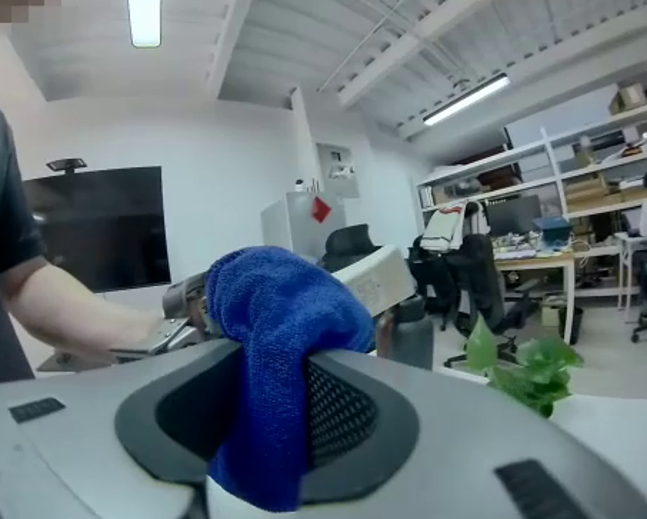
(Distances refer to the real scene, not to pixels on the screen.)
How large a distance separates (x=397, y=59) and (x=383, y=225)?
1.78 metres

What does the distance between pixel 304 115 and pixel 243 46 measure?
91.0 cm

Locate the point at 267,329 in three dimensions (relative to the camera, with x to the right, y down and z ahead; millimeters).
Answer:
(-23, 31, 90)

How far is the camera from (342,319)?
0.347 feet

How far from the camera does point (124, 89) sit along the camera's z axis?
1.05 meters

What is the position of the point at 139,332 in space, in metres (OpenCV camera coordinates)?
(-0.179, 0.080, 0.164)

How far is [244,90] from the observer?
1.82 meters

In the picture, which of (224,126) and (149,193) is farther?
(224,126)

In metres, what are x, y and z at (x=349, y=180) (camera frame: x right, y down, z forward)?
(0.293, -0.825, 2.227)

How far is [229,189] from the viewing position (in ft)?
5.47

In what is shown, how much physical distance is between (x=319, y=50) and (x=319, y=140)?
911mm

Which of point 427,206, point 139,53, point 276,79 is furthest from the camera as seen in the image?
point 427,206

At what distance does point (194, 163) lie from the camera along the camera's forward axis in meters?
1.49

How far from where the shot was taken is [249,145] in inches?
70.27

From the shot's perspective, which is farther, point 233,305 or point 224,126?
point 224,126

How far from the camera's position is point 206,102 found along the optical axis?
1.53 meters

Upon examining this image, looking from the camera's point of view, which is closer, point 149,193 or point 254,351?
point 254,351

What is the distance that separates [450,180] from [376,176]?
1423 millimetres

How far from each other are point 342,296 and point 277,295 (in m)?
0.03

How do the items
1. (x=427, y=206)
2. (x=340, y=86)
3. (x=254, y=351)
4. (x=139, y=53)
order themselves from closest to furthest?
(x=254, y=351)
(x=139, y=53)
(x=340, y=86)
(x=427, y=206)

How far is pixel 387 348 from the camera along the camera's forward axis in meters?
0.48

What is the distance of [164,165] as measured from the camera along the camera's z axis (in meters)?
1.34

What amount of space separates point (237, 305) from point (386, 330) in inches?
17.36
